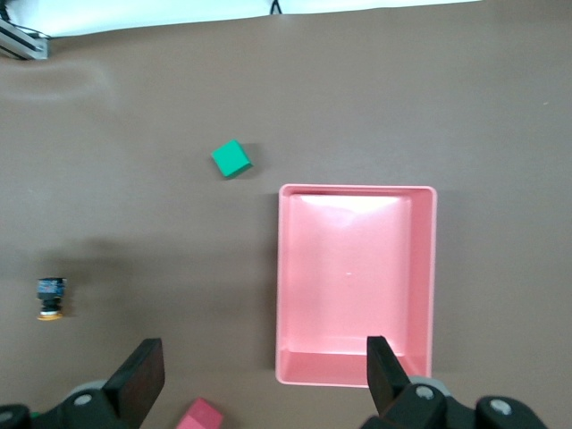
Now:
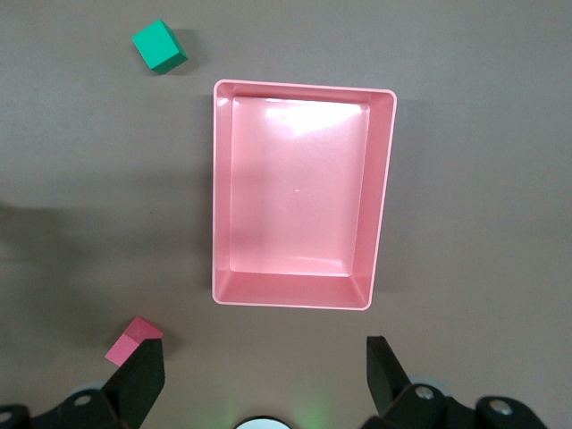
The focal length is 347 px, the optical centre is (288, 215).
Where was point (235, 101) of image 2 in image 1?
[293, 198]
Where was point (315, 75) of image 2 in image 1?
[360, 174]
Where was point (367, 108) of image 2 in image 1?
[408, 200]
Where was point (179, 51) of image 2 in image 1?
[248, 161]
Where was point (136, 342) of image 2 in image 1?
[200, 424]
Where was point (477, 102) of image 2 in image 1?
[508, 189]
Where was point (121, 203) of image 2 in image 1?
[191, 288]
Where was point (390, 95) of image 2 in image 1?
[428, 190]
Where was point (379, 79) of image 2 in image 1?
[416, 175]
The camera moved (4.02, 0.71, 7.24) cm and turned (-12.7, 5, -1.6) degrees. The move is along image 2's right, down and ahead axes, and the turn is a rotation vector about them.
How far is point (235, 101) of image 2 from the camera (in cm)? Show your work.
Same point in image 1: (293, 198)
Lens distortion: small
Without the rotation = (293, 198) rotated by (12.7, -5, 1.6) degrees = (264, 118)
Parallax in x = 264 - 235 = 29 px
Pixels from centre = 264 - 288 = -24 px
Depth = (focal length * move right - pixels from centre * move ahead) / parallax = (347 * 4.02 - (-24) * 7.24) / 29 = (1394.94 - (-173.76)) / 29 = 1568.7 / 29 = 54.1 cm
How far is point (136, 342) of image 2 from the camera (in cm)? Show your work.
Same point in image 1: (200, 424)
Lens distortion: small
Without the rotation = (200, 424) rotated by (12.7, -5, 1.6) degrees = (173, 331)
Parallax in x = 173 - 136 = 37 px
Pixels from centre = 173 - 288 = -115 px
Depth = (focal length * move right - pixels from centre * move ahead) / parallax = (347 * 4.02 - (-115) * 7.24) / 37 = (1394.94 - (-832.6)) / 37 = 2227.54 / 37 = 60.2 cm
